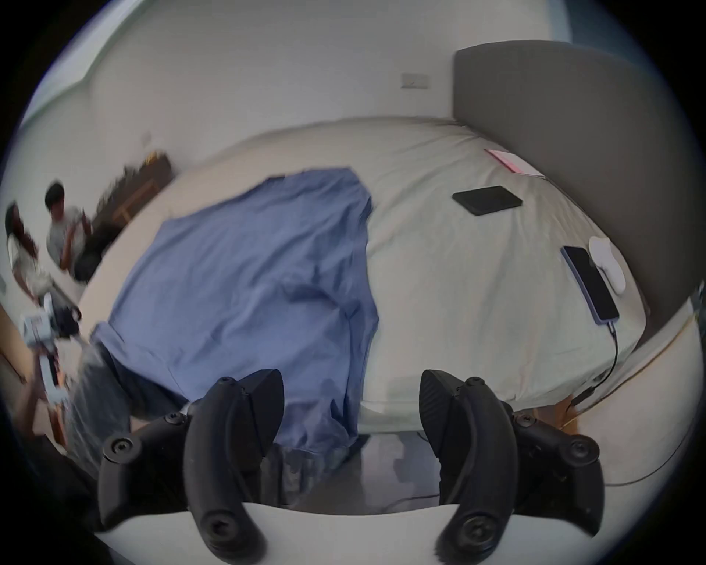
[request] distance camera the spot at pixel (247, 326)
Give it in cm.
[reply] 22.9
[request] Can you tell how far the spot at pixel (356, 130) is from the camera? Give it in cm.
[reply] 80.8
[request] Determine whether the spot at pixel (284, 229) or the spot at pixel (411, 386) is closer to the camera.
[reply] spot at pixel (411, 386)
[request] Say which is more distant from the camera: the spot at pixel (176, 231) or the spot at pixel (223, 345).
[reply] spot at pixel (176, 231)
